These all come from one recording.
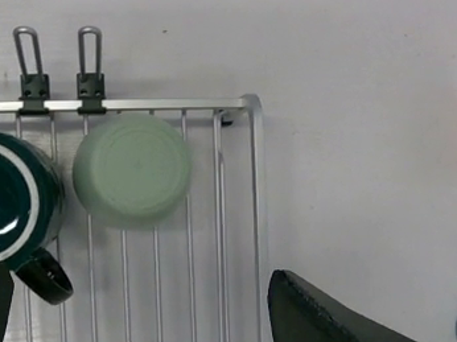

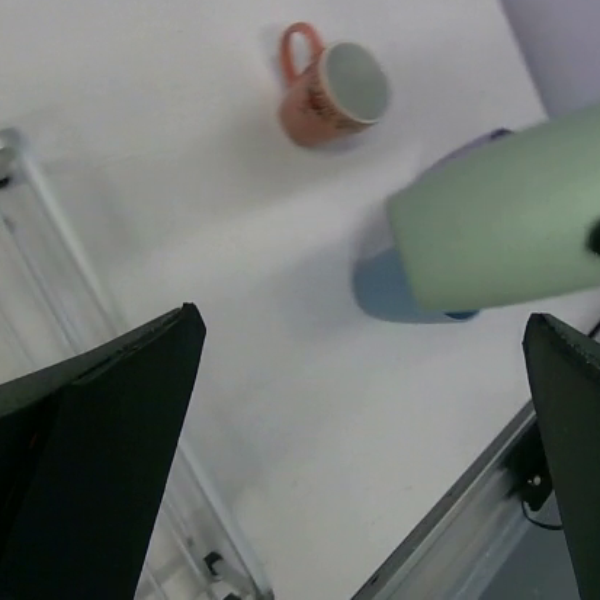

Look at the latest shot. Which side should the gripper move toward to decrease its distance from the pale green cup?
right

